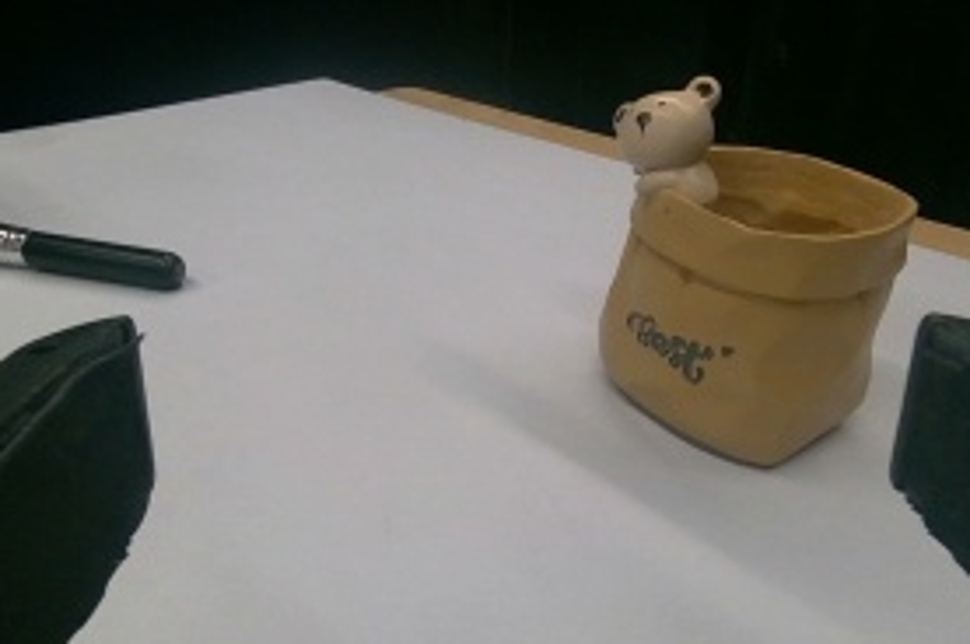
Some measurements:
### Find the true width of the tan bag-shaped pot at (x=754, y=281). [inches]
~2.9 in

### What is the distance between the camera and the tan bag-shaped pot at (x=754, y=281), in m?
~0.204 m

